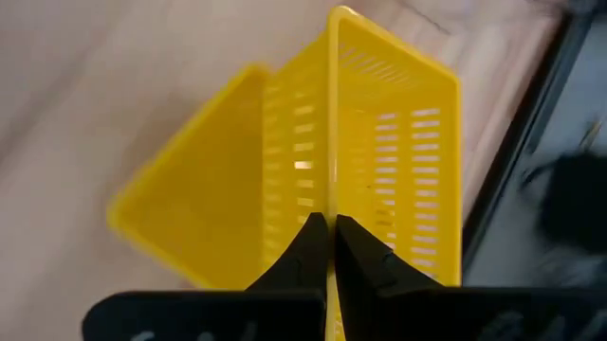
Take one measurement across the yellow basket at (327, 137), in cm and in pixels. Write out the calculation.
Real span ≈ 18.8 cm
Edge pixels: (164, 150), (459, 144)
Span in pixels = √((459 - 164)² + (150 - 144)²) = 295 px
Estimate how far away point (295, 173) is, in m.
0.136
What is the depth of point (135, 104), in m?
0.200
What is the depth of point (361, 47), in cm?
14.3
